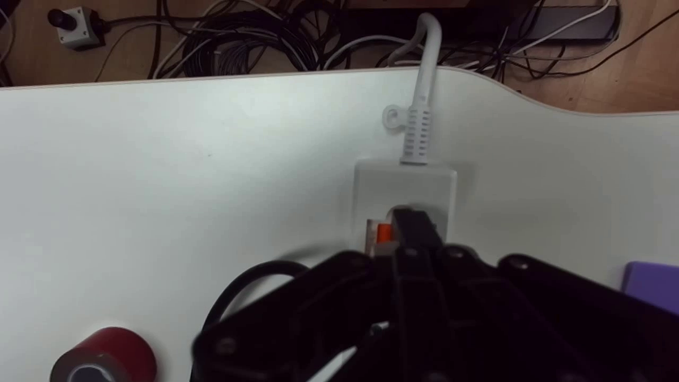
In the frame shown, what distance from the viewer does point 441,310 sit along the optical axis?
9.2 cm

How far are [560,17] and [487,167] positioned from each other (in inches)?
32.69

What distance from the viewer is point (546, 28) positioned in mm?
851

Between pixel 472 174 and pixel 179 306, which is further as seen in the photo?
pixel 179 306

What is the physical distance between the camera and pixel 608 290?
0.354ft

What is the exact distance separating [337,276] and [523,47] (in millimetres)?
921

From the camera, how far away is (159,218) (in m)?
0.234

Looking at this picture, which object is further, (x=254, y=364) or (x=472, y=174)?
(x=472, y=174)

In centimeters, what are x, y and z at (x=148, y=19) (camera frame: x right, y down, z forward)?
(-45.6, -41.1, 92.3)

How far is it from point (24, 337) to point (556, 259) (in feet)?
1.092

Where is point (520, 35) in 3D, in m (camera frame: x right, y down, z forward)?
(0.393, -0.346, 0.856)

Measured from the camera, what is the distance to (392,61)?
2.791 ft

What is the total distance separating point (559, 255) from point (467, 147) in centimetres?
8.1

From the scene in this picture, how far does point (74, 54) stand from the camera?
37.43 inches

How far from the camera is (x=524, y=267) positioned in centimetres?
11.8

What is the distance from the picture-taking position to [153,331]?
245 millimetres

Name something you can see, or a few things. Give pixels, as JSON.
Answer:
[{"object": "orange switch", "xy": [384, 232]}, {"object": "white cord", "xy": [429, 69]}]

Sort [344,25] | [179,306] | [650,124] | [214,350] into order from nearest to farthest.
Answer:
[214,350]
[650,124]
[179,306]
[344,25]
